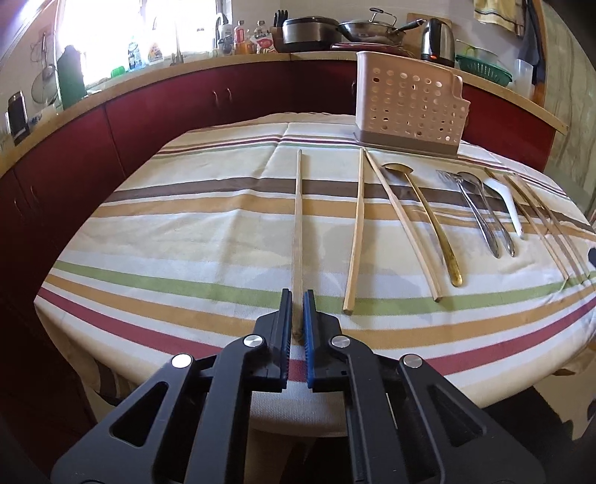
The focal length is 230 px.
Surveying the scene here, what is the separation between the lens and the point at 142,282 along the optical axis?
0.472 feet

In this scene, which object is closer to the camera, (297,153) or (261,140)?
(297,153)

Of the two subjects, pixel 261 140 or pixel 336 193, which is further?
pixel 261 140

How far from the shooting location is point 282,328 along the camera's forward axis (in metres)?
0.08

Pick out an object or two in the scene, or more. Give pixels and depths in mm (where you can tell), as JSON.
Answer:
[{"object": "perforated beige utensil holder", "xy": [410, 104], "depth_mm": 255}, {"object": "white spoon", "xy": [513, 208]}, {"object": "fork", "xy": [473, 212], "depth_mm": 189}, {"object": "striped tablecloth", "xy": [186, 242], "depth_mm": 174}, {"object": "pale wooden chopstick", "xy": [298, 223], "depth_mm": 185}, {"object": "gold spoon", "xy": [428, 220], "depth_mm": 186}]

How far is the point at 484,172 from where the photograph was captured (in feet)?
0.91

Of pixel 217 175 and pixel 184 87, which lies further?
pixel 184 87

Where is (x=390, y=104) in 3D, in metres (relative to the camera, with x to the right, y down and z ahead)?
(0.129, -0.191, 0.261)

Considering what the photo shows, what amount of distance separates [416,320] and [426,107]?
29.7 cm

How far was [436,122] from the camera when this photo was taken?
26.6 centimetres

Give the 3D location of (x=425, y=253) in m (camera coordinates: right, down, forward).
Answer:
(0.097, 0.010, 0.157)

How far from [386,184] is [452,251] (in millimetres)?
103

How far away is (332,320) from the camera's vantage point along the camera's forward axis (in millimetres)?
92

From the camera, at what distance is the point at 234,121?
2.494 feet

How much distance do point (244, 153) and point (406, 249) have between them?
0.806 ft

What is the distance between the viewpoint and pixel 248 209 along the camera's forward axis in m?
0.20

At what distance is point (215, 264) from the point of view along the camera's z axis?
0.16 m

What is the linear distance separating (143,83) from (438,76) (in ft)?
2.29
